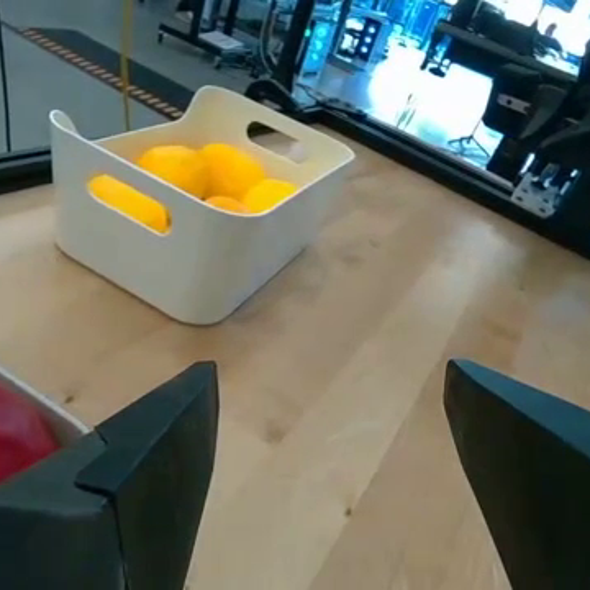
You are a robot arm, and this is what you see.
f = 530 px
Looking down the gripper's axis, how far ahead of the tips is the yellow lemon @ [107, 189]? Around 21.2 cm.
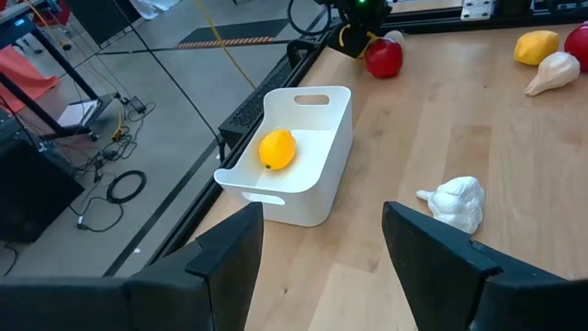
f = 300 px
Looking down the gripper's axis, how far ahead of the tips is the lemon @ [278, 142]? Around 32.3 cm.
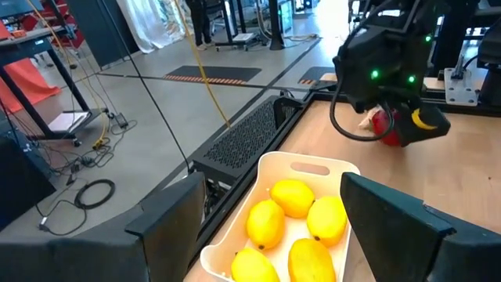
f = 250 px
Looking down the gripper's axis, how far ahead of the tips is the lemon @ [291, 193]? Around 21.5 cm.
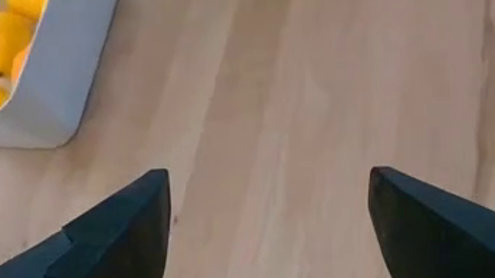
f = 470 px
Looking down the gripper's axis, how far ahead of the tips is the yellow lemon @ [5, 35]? Around 34.3 cm.
